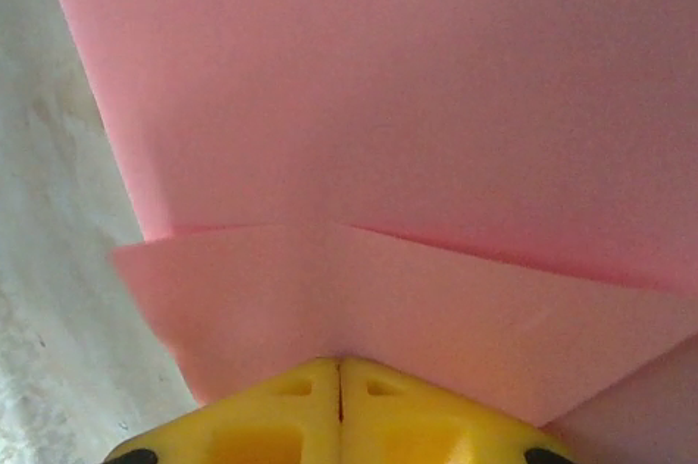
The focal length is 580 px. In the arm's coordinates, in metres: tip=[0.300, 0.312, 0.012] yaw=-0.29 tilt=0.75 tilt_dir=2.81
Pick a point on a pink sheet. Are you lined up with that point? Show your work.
Pink sheet: at (488, 35)
Going straight down, the gripper lands at: (344, 383)
Error right in the picture ≈ 0.018 m
Error up in the picture ≈ 0.059 m
Picture right, in the arm's axes = (cos(yaw), sin(yaw)) = (cos(-0.29), sin(-0.29)) = (0.958, -0.286)
Picture up, in the arm's axes = (-sin(yaw), cos(yaw)) = (0.286, 0.958)
Move = error right × picture right + error up × picture up = 0.018 × (0.958, -0.286) + 0.059 × (0.286, 0.958) = (0.034, 0.051) m
Target = tip + move = (0.300, 0.312) + (0.034, 0.051) = (0.334, 0.363) m
Length of the move = √(0.034² + 0.051²) = 0.061 m
Lined up (within 0.02 m)? 0.061 ≥ 0.02, so no
